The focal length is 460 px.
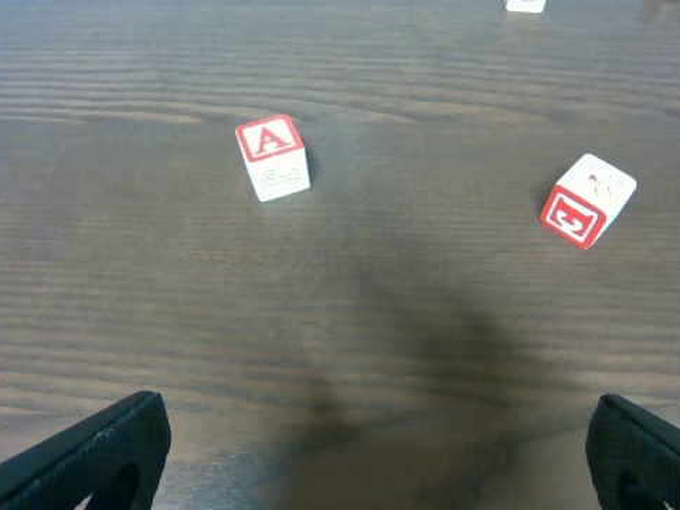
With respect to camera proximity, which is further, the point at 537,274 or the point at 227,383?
the point at 537,274

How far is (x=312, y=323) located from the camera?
0.215 meters

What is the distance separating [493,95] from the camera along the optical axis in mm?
302

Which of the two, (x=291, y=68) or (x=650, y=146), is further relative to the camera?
(x=291, y=68)

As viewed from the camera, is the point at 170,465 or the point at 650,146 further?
the point at 650,146

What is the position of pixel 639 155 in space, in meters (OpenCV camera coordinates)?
(0.182, -0.061, 0.265)

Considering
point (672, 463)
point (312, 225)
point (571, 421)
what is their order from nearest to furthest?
point (672, 463) < point (571, 421) < point (312, 225)

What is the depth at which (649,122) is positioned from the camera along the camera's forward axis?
0.281 meters

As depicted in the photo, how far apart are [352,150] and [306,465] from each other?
17.5 cm

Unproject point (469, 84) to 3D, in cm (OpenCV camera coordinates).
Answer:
(8.9, -11.7, 30.8)

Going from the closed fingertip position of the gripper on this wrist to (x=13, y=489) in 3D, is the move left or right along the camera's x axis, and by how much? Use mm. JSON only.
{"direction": "left", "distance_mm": 48}

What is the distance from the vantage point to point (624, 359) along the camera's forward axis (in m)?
0.196

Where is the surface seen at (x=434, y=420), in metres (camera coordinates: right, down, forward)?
(0.039, 0.068, 0.188)

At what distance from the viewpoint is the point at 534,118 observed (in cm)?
28.7

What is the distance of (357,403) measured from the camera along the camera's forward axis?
0.635 feet

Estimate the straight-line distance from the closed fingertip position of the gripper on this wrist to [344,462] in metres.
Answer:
0.098

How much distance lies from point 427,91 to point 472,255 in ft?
0.438

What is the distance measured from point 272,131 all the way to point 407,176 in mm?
79

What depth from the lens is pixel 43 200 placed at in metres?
0.266

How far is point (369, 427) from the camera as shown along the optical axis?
0.616 ft

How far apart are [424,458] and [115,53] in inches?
13.40

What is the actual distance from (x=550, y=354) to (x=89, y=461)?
184 mm

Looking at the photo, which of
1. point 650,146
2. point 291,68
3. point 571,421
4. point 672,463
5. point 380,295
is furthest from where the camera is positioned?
point 291,68

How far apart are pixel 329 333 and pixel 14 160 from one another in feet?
0.723

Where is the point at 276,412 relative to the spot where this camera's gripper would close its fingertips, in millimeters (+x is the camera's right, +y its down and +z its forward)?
(-32, 32, 98)

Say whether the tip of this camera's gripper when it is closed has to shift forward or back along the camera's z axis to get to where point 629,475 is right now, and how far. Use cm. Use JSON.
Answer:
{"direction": "back", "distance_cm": 1.8}

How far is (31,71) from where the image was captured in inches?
13.14
